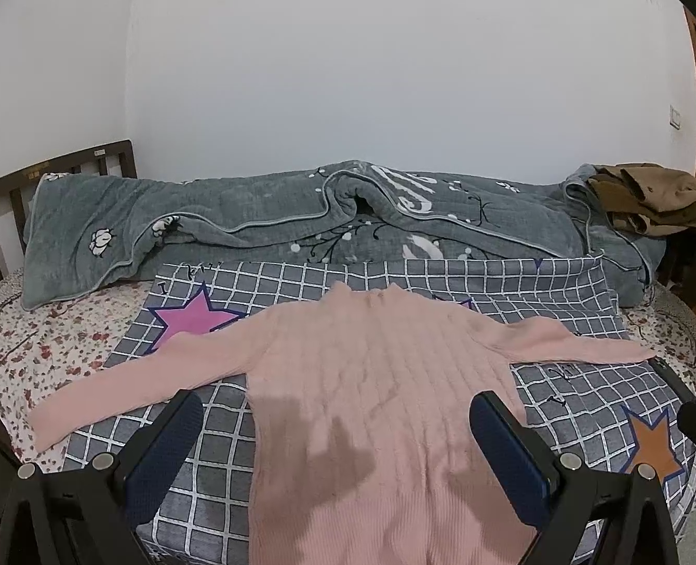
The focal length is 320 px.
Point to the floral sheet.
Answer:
[30,352]

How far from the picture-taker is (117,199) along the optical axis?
2.217 feet

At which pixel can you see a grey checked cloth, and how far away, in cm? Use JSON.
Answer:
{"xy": [576, 294], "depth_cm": 62.0}

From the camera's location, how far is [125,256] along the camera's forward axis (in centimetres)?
60.2

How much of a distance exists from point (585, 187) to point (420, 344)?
0.622 m

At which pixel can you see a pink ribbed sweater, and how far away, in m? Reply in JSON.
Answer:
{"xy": [373, 409], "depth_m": 0.349}

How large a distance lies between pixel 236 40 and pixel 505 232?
1.025m

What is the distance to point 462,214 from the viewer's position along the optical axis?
0.707 m

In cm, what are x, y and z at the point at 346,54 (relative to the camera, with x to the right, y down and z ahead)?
(0.1, -73.0, 83.0)

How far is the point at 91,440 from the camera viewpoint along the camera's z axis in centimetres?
27.6

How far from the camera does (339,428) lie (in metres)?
0.323

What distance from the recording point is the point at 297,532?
235 millimetres

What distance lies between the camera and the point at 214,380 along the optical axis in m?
0.387

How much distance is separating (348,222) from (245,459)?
1.702 feet

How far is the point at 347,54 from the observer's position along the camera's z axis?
2.718ft

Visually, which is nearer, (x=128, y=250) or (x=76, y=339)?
(x=76, y=339)

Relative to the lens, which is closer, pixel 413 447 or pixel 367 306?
pixel 413 447

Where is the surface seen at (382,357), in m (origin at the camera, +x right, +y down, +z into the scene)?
(0.049, 0.104, 0.435)

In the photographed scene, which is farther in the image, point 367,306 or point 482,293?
point 482,293

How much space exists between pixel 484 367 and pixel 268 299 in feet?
1.281
